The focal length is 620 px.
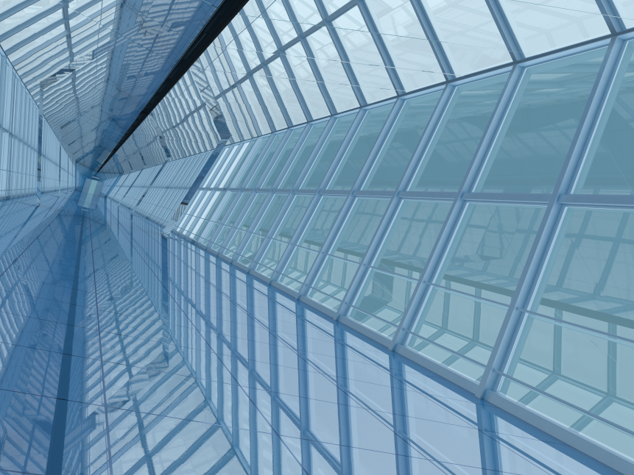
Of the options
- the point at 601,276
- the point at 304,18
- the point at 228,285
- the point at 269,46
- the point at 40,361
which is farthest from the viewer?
the point at 601,276

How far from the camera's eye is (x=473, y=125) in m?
42.0

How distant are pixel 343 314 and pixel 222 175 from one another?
14.7 meters

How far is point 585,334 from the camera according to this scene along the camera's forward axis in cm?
4726

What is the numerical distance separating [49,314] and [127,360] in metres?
1.26

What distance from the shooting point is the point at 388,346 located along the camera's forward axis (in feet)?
30.5

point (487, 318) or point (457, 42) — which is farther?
point (487, 318)

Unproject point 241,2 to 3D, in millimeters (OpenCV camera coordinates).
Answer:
(-934, -2843, 7326)

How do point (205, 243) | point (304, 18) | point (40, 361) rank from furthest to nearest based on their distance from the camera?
point (205, 243)
point (304, 18)
point (40, 361)

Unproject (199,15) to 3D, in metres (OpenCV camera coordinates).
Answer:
(-1.57, -2.87, 7.86)

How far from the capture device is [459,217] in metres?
9.34

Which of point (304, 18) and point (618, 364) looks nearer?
point (304, 18)

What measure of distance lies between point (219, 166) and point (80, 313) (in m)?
19.0

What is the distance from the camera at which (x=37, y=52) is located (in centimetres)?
1621

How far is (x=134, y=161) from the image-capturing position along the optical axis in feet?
176

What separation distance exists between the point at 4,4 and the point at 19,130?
1083 centimetres

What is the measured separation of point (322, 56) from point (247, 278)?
6.53 meters

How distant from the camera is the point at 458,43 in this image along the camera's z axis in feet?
27.9

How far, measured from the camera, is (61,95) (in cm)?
2324

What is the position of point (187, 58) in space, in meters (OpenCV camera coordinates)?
(-2.35, -3.13, 10.87)

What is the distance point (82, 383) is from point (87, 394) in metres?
0.20

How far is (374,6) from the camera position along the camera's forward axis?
686cm

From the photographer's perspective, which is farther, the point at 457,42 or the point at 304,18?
the point at 457,42
